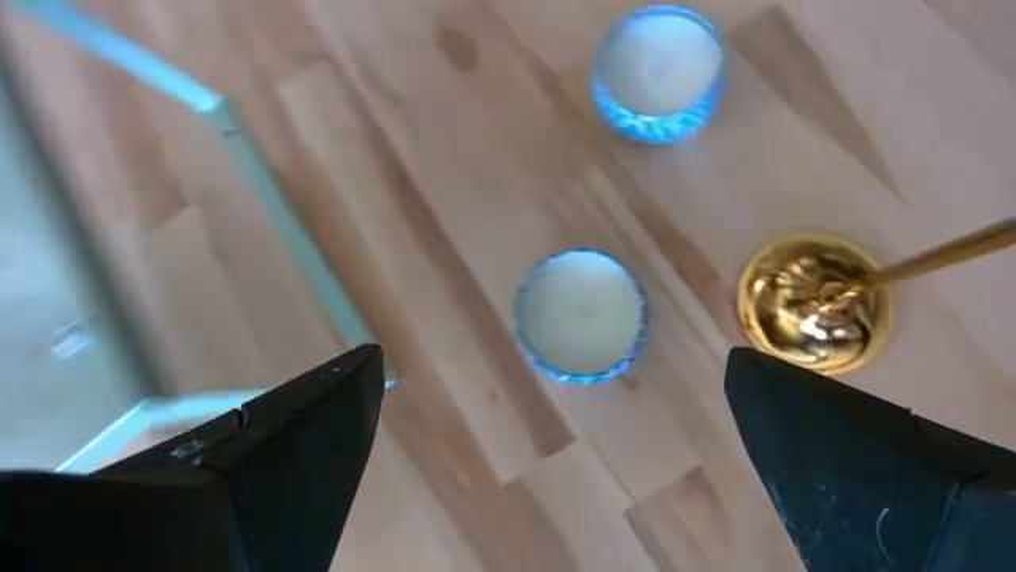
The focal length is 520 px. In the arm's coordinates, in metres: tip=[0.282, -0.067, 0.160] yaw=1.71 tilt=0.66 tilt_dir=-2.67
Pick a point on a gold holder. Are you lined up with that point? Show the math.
Gold holder: pixel (813, 286)
Going straight down, the gripper lands at: (609, 410)
Offset right in the image ≈ 0.095 m
Offset up in the image ≈ 0.053 m
Image right, in the arm's axes = (cos(yaw), sin(yaw)) = (cos(1.71), sin(1.71)) = (-0.139, 0.990)
Image up, in the arm's axes = (-sin(yaw), cos(yaw)) = (-0.990, -0.139)
Move = offset right * image right + offset up * image up = 0.095 * (-0.139, 0.990) + 0.053 * (-0.990, -0.139) = (-0.066, 0.087) m
Goal = tip + move = (0.282, -0.067) + (-0.066, 0.087) = (0.216, 0.020) m
Length of the move = sqrt((-0.066)^2 + 0.087^2) = 0.109 m
Lined up (within 0.02 m)? 0.109 >= 0.02, so no
